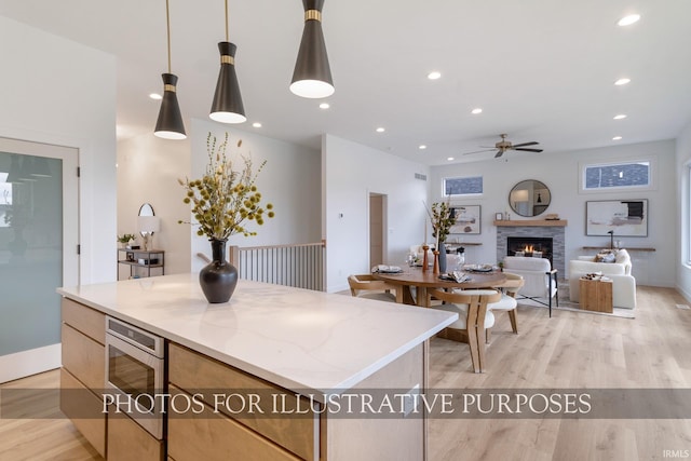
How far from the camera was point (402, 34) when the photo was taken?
2.99 meters

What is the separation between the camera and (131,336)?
4.80 ft

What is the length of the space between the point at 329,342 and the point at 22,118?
136 inches

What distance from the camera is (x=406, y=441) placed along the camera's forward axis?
128 centimetres

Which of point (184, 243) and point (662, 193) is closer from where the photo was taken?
point (184, 243)

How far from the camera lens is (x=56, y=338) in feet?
10.2

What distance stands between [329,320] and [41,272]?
3.11 m

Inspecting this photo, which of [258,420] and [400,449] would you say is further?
[400,449]

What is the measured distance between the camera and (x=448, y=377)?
2.88 meters

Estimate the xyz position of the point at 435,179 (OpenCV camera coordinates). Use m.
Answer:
(2.64, -1.49, 9.95)

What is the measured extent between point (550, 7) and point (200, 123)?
4.83 metres

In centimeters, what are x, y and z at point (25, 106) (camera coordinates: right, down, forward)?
(-273, -106, 289)

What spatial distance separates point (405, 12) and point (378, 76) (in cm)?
113

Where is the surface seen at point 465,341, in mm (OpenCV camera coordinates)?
(1324, 1223, 3732)

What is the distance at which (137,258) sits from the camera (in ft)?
20.0

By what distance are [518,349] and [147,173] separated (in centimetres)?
662

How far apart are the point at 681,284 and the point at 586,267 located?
2498 millimetres

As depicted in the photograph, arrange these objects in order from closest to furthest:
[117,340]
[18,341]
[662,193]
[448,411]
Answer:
[117,340], [448,411], [18,341], [662,193]

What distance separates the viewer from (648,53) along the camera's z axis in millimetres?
3316

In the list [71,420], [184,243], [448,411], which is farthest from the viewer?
[184,243]

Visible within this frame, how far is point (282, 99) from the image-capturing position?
459cm

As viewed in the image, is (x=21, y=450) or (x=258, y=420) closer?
(x=258, y=420)

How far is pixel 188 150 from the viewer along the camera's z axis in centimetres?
538
